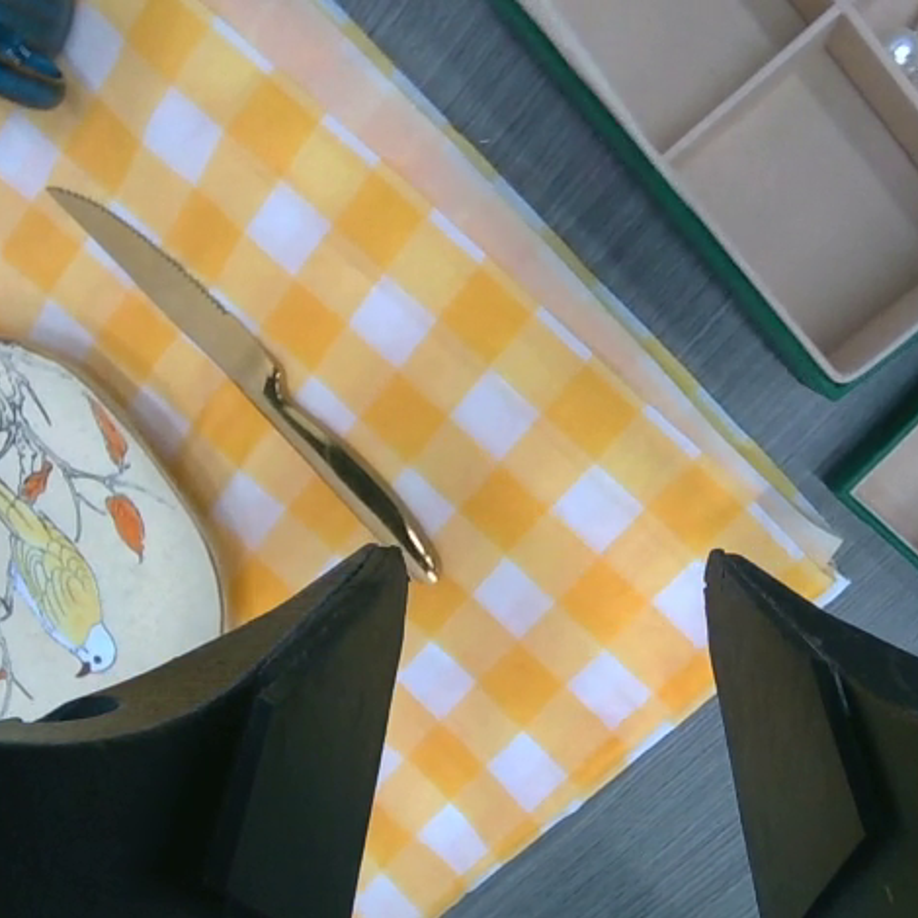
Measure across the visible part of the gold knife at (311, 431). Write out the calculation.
Actual size ≈ 20.0 cm
Opposite edges: (87, 197), (439, 566)
Size in the image = √((439 − 87)² + (566 − 197)²) = 510 px
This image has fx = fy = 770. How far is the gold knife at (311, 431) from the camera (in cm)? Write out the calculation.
Depth = focal length × actual size ÷ size in the image = 770 × 20.0 ÷ 510 = 30.2 cm
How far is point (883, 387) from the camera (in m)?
0.271
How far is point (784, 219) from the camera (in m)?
0.261
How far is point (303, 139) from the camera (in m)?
0.278
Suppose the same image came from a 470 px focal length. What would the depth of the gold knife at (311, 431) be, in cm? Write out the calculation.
Depth = focal length × actual size ÷ size in the image = 470 × 20.0 ÷ 510 = 18.4 cm
